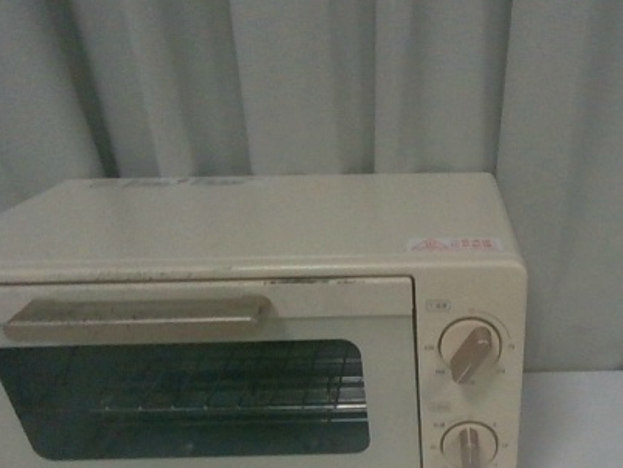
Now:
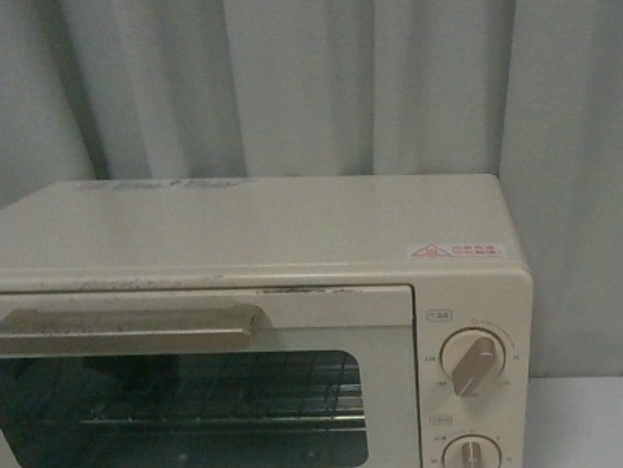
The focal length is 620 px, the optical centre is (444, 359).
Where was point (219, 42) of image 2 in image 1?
[225, 45]
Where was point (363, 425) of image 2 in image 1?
[364, 414]
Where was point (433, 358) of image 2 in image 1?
[432, 347]
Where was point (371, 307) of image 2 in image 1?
[372, 298]
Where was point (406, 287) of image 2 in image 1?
[407, 278]
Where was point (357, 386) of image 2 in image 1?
[358, 377]
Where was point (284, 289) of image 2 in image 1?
[290, 280]
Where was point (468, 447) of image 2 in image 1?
[466, 433]
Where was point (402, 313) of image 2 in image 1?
[402, 304]
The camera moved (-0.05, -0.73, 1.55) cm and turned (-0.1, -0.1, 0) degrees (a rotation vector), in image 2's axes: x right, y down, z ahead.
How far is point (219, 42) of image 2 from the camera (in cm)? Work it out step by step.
Match in image 1: (225, 45)
Lens distortion: small
Without the rotation = (225, 45) rotated by (0.1, 0.1, 0) degrees = (226, 44)
Parallax in x = 226 − 219 = 7 px, too small to triangulate
Estimated depth ≈ 44.7 cm
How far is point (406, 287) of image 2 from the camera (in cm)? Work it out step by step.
Match in image 1: (407, 278)
Lens distortion: small
Without the rotation = (407, 278) rotated by (0.1, 0.1, 0) degrees = (408, 277)
Parallax in y = 277 − 287 = -10 px
Pixels from centre = 277 − 359 = -82 px
Depth = (focal length × move down − pixels from centre × move ahead) ÷ parallax = (620 × (-0.73) − (-82) × 1.55) ÷ (-10) = (-452.6 − (-127.1)) ÷ (-10) = -325.5 ÷ (-10) = 32.5 cm
